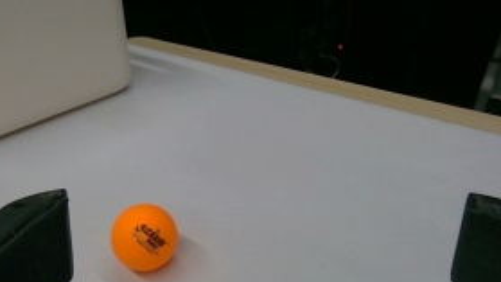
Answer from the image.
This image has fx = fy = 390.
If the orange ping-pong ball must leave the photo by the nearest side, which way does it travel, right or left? left
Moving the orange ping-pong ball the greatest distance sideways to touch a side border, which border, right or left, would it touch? right
